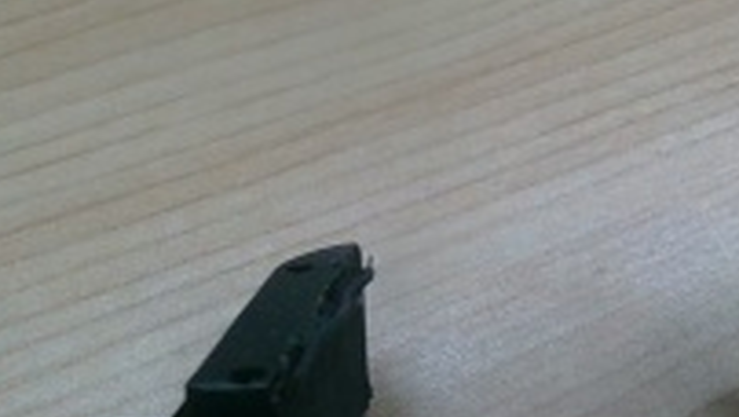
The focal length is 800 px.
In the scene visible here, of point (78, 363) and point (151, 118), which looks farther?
point (151, 118)

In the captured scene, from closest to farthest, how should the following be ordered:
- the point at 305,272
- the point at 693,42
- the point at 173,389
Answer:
the point at 305,272 < the point at 173,389 < the point at 693,42

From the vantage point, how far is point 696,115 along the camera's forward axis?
130mm

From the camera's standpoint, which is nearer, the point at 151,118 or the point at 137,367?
the point at 137,367

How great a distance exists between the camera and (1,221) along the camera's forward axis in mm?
133

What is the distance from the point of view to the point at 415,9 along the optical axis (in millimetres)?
151

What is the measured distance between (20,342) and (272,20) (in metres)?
0.070

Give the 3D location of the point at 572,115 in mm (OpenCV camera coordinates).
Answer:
(35, -16, 133)

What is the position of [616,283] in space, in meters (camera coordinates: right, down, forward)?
(0.037, 0.011, 0.114)

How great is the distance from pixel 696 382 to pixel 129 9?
4.73 inches

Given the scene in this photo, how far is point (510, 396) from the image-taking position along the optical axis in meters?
0.106

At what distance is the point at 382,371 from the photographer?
4.36 inches

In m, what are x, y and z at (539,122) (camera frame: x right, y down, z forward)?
(0.029, -0.014, 0.132)

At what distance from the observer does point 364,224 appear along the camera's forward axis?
0.125m

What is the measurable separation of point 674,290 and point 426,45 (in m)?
0.063

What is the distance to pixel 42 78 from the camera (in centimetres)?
14.9

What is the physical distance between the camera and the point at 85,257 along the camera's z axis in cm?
12.7

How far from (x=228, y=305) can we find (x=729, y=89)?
0.091 meters

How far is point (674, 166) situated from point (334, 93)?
0.193ft

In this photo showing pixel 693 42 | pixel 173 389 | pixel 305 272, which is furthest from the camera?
pixel 693 42

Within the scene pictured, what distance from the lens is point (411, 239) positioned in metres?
0.122

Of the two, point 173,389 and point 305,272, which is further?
point 173,389

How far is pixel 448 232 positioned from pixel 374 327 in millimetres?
19
